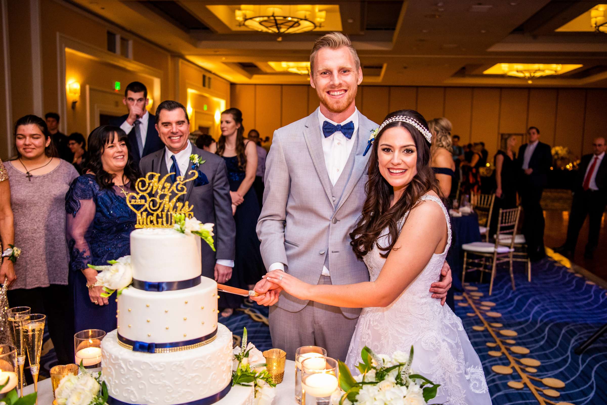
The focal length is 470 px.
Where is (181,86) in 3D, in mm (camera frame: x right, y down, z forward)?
(-3291, -3134, 12680)

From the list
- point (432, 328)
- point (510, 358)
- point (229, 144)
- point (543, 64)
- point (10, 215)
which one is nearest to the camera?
point (432, 328)

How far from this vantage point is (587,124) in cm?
1758

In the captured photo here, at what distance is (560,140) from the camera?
17.8 meters

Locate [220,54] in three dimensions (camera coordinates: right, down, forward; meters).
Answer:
(-2.15, -3.81, 12.10)

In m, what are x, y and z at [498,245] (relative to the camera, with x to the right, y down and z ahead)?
(2.57, 0.56, 6.20)

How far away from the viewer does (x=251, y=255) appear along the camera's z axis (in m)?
5.32

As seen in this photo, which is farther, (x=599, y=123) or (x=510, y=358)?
(x=599, y=123)

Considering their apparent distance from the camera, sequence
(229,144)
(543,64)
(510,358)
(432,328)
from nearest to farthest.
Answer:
(432,328) → (510,358) → (229,144) → (543,64)

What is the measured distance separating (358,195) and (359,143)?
241 millimetres

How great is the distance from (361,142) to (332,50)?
42 centimetres

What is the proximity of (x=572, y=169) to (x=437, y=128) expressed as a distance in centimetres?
1373

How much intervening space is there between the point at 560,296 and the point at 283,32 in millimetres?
6862

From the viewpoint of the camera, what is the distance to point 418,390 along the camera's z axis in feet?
3.59

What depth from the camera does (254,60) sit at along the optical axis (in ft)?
42.7

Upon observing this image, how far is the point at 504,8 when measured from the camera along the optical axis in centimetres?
768

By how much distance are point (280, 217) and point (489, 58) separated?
11.8m

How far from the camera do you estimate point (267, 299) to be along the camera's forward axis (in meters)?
1.84

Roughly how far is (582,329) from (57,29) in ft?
27.5

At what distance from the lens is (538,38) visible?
35.3ft

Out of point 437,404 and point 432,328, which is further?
point 432,328

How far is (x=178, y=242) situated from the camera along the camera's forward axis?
1249 millimetres
